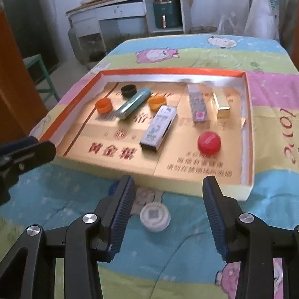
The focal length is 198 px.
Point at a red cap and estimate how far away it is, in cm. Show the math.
Pixel: (208, 142)
Opposite edges: (209, 131), (209, 156)
Apparent size = 156 - 131 = 25 px
Physical size ≈ 3.2 cm
Depth = focal length * physical size / apparent size = 198 * 3.2 / 25 = 25.3 cm
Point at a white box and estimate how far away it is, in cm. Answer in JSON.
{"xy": [158, 129], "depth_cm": 26.8}
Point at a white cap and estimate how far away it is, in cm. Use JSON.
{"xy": [155, 217], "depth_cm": 18.2}
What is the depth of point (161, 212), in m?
0.18
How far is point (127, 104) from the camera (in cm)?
31.4
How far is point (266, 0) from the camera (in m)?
1.01
